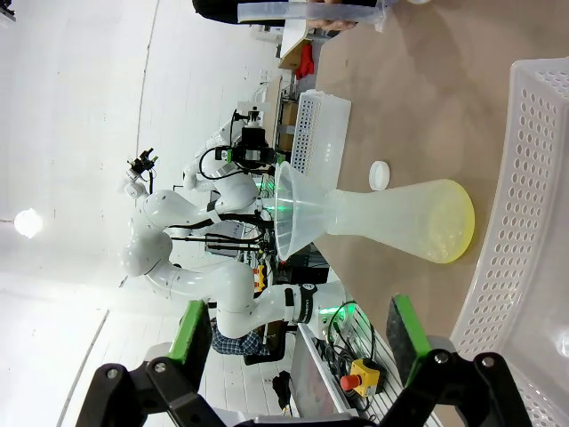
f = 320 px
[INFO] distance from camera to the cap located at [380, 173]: 54 cm
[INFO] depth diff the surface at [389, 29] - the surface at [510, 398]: 45 cm
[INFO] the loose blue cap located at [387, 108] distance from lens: Not visible
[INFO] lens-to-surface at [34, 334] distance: 260 cm
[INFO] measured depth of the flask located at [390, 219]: 32 cm
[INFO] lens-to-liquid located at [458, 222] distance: 32 cm
